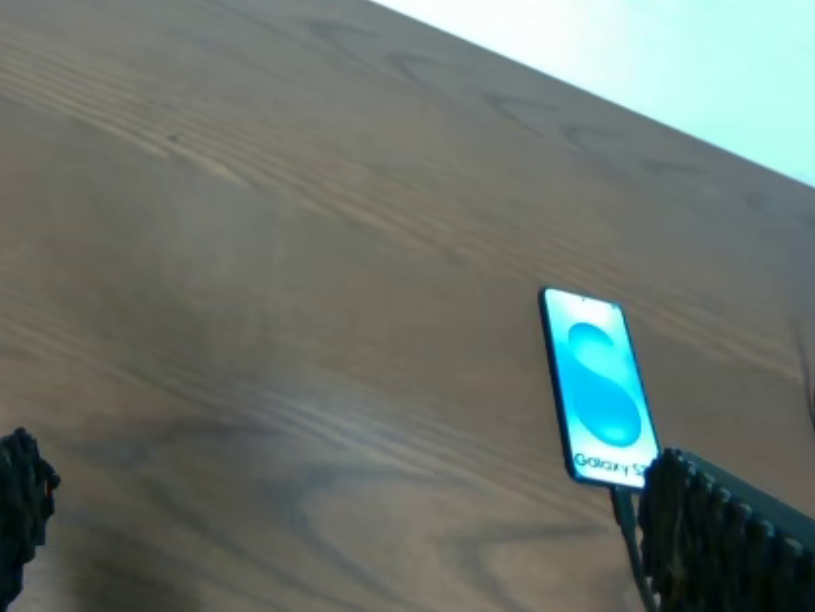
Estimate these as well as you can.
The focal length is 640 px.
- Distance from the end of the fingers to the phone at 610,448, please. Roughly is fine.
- 400 millimetres
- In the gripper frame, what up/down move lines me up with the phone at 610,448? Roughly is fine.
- down by 237 millimetres
